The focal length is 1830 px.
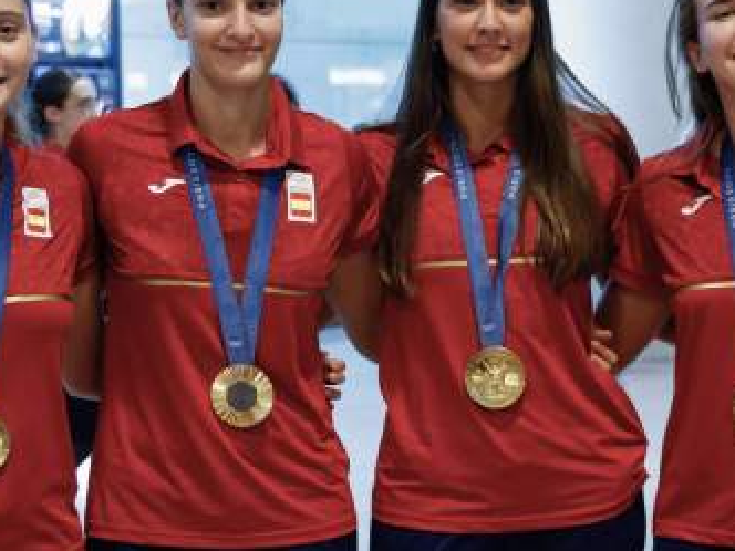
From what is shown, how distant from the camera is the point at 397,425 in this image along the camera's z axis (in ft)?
9.96

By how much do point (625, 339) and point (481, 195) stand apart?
40cm

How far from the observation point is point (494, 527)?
2959 millimetres

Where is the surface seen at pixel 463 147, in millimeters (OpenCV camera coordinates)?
(164, -219, 3131)

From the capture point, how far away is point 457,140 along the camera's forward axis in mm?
3137

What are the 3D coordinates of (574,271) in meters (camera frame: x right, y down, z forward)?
(0.34, -0.01, 3.03)

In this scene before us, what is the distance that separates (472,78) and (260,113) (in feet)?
1.26

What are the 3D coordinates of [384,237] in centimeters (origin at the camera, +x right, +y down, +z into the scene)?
(3, -6, 306)

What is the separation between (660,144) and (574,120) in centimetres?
771

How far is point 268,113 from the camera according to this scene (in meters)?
3.02

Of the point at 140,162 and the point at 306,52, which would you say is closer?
the point at 140,162

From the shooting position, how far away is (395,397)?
3.06 meters

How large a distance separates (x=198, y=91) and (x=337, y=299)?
0.45 m

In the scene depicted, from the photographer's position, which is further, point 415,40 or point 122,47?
point 122,47

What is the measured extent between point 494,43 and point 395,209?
33cm

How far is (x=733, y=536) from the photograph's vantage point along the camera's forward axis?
2.92 metres

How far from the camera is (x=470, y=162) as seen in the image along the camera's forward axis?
311 centimetres

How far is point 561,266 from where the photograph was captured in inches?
119

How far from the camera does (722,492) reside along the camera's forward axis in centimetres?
294

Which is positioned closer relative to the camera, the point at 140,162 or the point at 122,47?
the point at 140,162

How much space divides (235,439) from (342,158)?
0.53m
